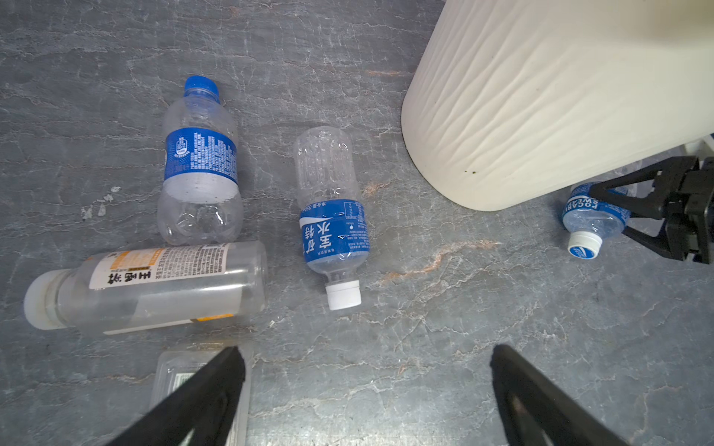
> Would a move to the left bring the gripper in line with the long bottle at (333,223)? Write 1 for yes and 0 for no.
1
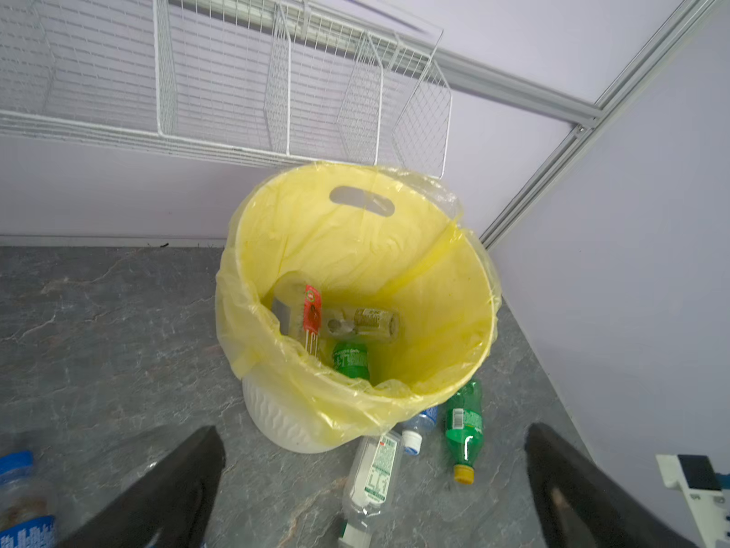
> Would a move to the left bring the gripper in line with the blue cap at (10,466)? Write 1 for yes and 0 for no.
1
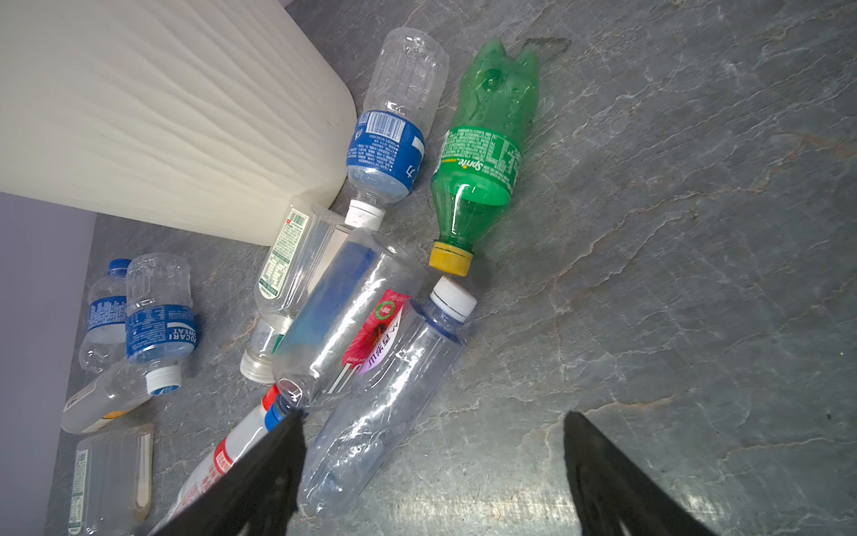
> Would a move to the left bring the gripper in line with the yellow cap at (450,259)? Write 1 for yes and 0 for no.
0
